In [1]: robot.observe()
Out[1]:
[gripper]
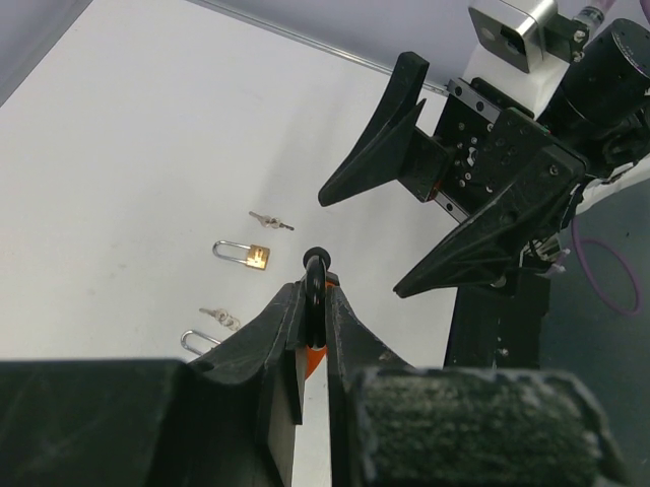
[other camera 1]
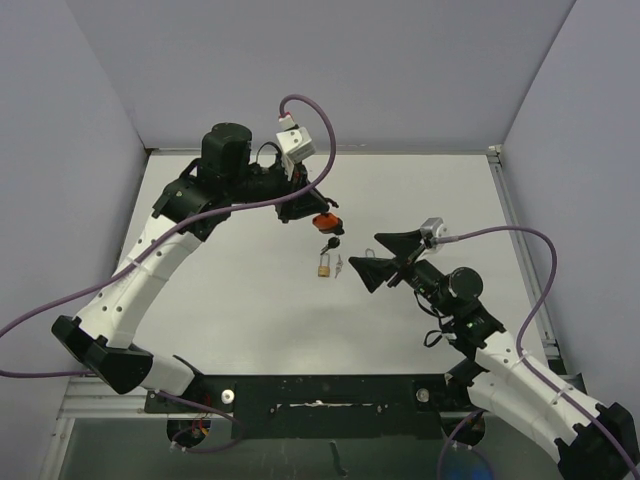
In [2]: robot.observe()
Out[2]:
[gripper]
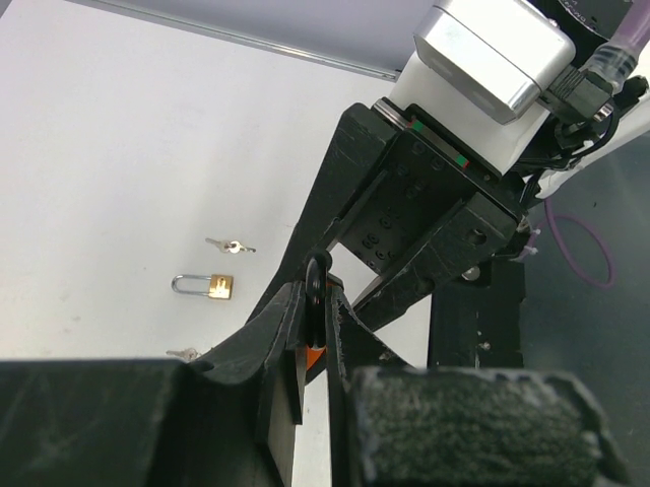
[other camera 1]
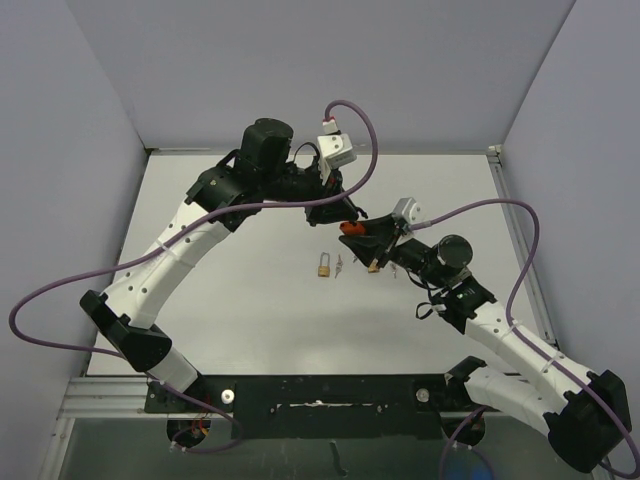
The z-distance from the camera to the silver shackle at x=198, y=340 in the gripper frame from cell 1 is 48.9 centimetres.
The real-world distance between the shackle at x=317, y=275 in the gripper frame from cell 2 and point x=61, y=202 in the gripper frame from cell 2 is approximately 51.3 centimetres.
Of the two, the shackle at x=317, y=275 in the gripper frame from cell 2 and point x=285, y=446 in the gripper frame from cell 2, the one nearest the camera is point x=285, y=446 in the gripper frame from cell 2.
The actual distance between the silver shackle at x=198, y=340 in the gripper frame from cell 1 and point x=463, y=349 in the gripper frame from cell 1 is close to 34.9 centimetres.
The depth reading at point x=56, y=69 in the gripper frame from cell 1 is 59.4 centimetres.
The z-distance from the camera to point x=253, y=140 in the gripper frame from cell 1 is 60.8 centimetres.
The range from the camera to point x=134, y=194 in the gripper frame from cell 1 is 54.3 centimetres.
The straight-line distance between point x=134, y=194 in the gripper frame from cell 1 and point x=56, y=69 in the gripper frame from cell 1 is 24.9 centimetres.
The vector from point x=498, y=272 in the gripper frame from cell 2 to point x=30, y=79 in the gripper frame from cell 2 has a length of 73.4 centimetres.
